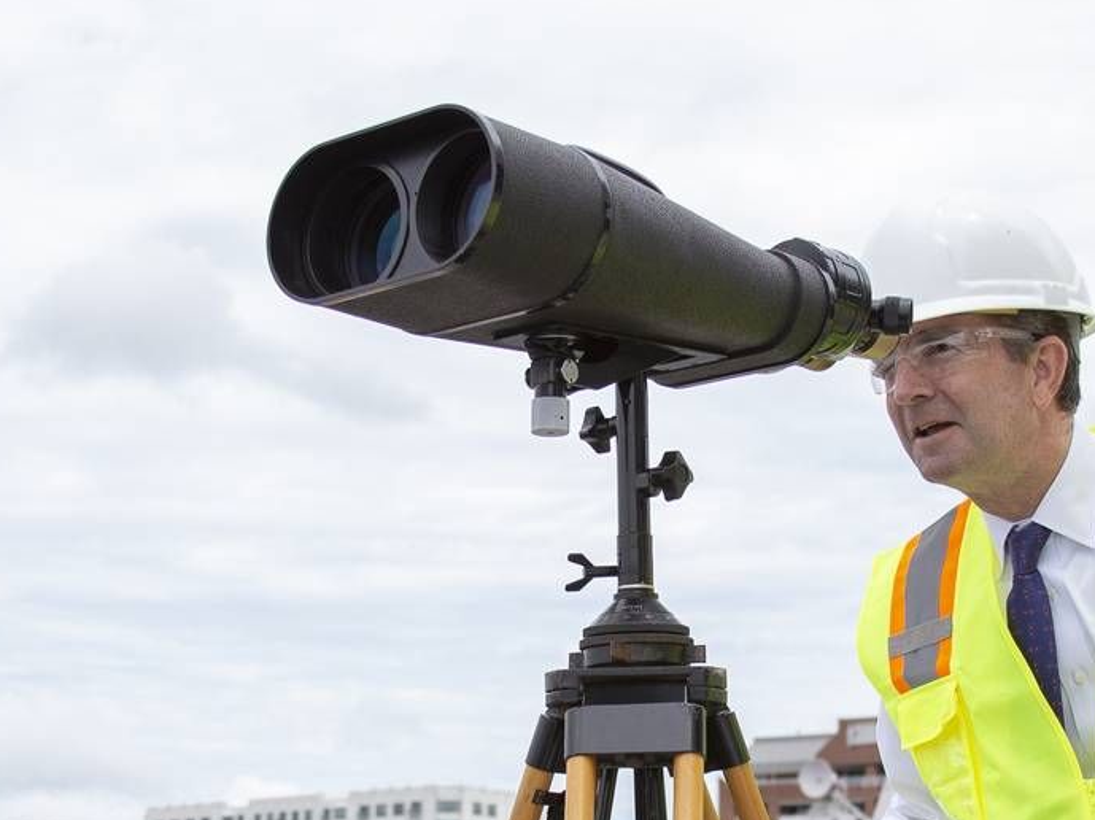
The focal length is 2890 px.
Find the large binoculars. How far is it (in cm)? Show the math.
Location: (557, 258)
Edges: (282, 197), (898, 331)
Span in pixels = √((898 - 282)² + (331 - 197)²) = 630 px
True span ≈ 50.8 cm
Distance from the camera = focal length × true span / span in pixels = 2890 × 50.8 / 630 = 233.0 cm
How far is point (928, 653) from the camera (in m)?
2.770
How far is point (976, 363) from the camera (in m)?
2.735
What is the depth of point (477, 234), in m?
2.187
